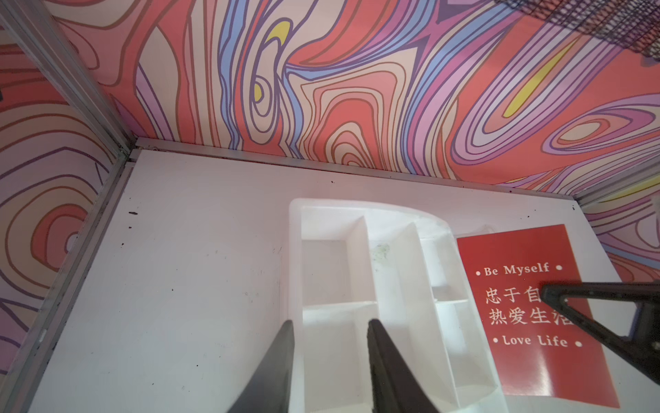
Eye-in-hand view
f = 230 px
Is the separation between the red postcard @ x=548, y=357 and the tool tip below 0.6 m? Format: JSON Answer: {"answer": true}
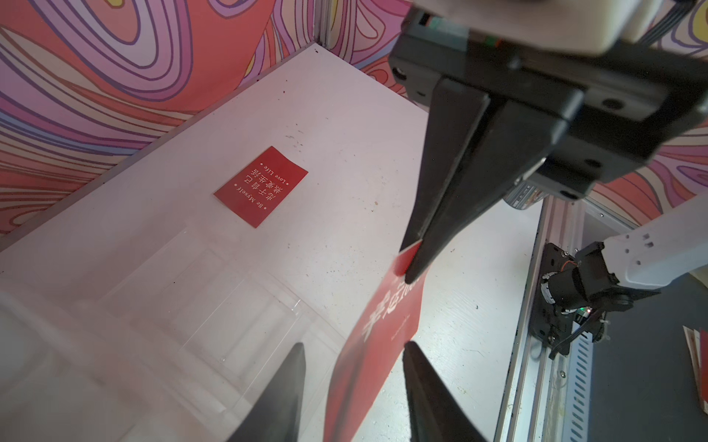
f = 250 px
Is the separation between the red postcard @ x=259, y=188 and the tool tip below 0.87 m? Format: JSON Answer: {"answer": true}
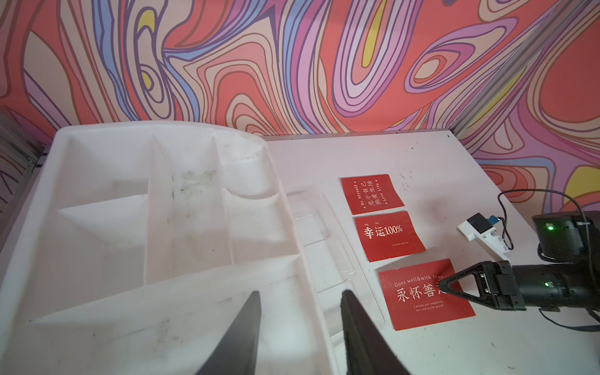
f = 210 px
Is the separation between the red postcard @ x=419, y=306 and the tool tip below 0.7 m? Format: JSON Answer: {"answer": true}
